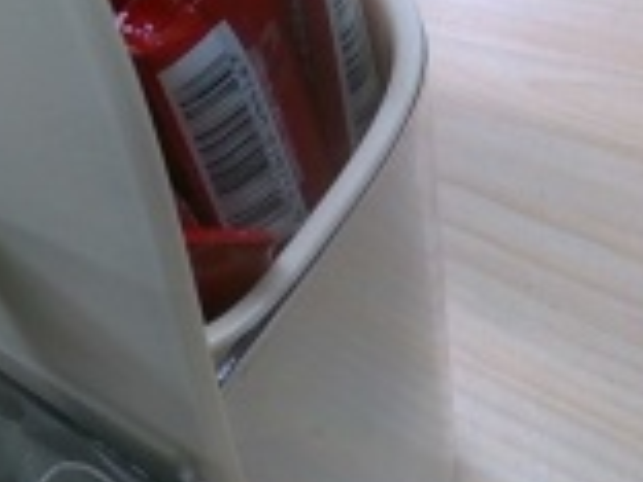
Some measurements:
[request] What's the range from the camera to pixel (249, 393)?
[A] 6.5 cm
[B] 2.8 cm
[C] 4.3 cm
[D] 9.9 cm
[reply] D
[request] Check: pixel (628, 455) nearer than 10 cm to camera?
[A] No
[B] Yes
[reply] A
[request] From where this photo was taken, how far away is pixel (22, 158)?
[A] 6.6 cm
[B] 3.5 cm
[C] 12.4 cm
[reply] A
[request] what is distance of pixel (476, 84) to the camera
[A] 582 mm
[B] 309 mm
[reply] B
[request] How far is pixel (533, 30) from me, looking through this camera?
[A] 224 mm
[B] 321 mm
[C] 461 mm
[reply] B
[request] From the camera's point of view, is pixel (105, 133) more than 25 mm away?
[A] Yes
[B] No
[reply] A
